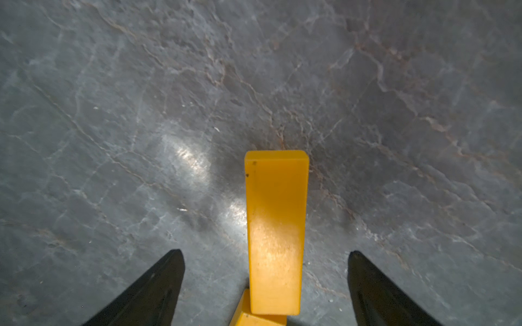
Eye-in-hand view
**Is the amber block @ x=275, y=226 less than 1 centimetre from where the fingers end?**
Nope

